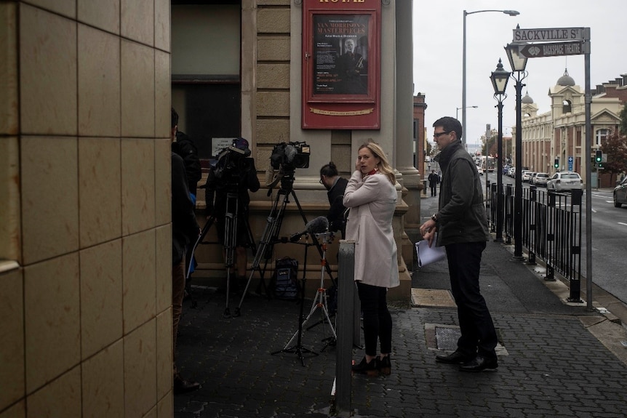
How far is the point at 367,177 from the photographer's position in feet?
20.7

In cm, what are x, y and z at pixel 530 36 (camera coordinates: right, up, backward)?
(253, 201, -910)

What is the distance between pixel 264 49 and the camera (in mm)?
9969

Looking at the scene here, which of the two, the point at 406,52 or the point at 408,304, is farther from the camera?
the point at 406,52

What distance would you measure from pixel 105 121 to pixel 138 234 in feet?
1.99

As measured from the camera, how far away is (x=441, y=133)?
6.93 m

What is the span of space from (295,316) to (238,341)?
1319mm

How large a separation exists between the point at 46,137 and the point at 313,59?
7475 millimetres

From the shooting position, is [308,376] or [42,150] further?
[308,376]

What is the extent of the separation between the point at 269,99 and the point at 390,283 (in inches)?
175

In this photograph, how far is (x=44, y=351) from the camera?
263 cm

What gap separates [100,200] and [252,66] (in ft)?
23.5

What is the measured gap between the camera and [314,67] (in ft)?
32.4

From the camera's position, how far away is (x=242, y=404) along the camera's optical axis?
5.45 meters

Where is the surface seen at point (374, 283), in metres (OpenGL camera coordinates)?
(0.49, -0.59, -6.18)

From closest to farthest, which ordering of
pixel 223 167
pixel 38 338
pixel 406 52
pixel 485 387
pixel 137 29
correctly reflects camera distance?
pixel 38 338 → pixel 137 29 → pixel 485 387 → pixel 223 167 → pixel 406 52

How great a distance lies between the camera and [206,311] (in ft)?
28.7

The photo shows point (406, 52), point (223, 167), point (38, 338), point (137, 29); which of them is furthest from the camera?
point (406, 52)

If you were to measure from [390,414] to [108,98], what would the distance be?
3.20 m

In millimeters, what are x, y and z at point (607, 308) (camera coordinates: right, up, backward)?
(3880, -1314, -10297)

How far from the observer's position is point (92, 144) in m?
3.00

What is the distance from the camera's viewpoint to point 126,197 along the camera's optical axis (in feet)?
11.0

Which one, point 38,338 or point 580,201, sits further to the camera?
point 580,201
